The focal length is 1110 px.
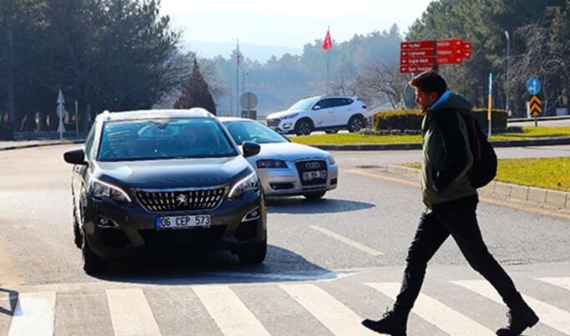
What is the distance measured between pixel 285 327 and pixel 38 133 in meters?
65.8

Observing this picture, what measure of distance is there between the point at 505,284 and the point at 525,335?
410mm

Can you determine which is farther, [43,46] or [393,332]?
[43,46]

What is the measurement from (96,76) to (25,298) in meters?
71.2

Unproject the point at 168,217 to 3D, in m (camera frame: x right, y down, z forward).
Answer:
(-1.10, 0.47, 10.58)

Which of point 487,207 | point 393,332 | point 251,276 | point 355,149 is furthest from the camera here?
point 355,149

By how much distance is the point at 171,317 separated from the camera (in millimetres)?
8408

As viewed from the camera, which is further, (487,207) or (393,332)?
(487,207)

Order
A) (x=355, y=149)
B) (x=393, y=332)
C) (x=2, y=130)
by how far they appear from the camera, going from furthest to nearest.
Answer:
(x=2, y=130) → (x=355, y=149) → (x=393, y=332)

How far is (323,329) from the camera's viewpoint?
7.87 meters

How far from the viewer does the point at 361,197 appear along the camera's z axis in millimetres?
18539

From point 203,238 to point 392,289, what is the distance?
2.06 metres

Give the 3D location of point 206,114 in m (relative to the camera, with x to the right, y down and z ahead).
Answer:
(-0.90, -0.61, 12.83)

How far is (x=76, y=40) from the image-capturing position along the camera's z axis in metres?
79.2

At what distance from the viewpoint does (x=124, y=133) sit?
12200 mm

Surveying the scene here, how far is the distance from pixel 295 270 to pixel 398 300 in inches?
138

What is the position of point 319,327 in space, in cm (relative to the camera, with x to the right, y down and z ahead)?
(24, 113, 795)

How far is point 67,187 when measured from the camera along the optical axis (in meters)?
22.4

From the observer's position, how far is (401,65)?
47487 millimetres

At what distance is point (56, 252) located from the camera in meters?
12.5

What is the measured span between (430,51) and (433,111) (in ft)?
135

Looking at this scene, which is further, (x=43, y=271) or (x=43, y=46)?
(x=43, y=46)

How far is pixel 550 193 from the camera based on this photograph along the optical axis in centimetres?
1692
